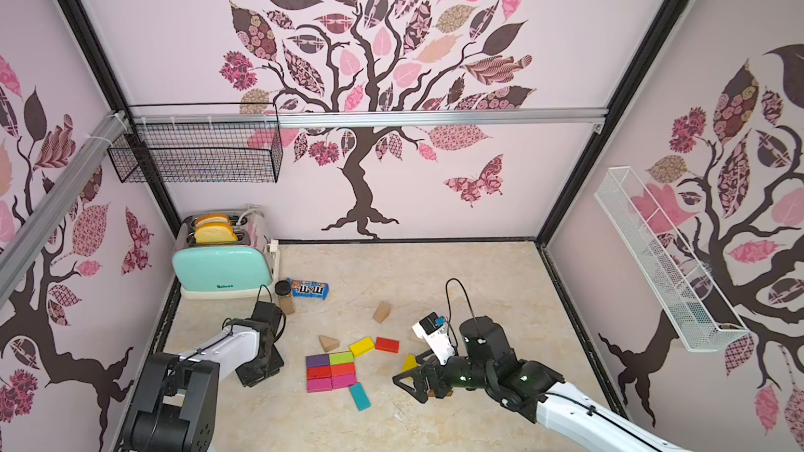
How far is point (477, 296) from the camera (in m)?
1.10
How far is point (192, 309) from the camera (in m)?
1.07
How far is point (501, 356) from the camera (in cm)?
61.2
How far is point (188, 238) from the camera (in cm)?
99.3
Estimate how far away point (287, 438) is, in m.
0.85
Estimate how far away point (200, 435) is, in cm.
47.4
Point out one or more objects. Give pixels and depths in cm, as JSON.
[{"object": "mint green toaster", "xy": [222, 252], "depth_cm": 97.0}, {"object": "blue candy bag", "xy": [303, 288], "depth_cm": 110.0}]
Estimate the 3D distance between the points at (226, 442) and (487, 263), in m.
0.89
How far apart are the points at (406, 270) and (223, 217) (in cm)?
55.4
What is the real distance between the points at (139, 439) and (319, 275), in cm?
73.7
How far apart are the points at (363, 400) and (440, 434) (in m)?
0.19
